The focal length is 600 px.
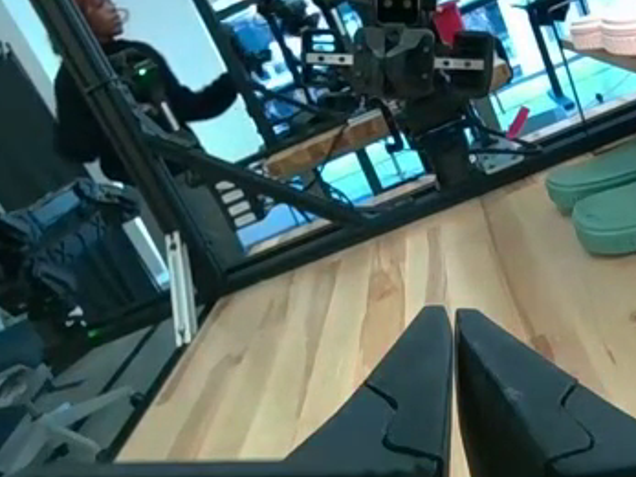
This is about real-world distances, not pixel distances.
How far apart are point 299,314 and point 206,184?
0.996 feet

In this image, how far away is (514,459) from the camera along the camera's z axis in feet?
0.21

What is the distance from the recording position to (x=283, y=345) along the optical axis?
23.82 inches

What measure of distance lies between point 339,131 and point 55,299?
3.837 ft

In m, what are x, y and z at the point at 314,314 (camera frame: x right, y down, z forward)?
(-0.002, 0.080, 0.642)

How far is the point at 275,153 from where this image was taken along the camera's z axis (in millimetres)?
2030

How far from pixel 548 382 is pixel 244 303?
0.73 meters

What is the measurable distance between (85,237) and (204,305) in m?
0.26

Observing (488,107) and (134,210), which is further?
(134,210)

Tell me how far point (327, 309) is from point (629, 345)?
0.34 m

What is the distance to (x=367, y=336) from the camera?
1.739 ft

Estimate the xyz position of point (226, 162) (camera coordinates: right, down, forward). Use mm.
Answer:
(-122, -105, 846)

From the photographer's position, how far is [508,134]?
791mm

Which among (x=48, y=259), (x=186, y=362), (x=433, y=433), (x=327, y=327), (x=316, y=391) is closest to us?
(x=433, y=433)

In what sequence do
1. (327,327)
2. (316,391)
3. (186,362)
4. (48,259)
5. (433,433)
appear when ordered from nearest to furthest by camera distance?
(433,433) → (316,391) → (327,327) → (186,362) → (48,259)

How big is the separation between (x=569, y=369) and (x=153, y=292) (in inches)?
28.63

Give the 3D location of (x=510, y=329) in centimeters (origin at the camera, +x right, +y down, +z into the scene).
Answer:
(14.5, 6.8, 43.6)

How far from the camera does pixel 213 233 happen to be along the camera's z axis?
34.60 inches

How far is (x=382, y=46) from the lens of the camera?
575mm

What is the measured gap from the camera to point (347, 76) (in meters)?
0.60

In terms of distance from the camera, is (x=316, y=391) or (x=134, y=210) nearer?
(x=316, y=391)

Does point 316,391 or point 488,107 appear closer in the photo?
point 316,391

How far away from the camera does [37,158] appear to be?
11.413 feet
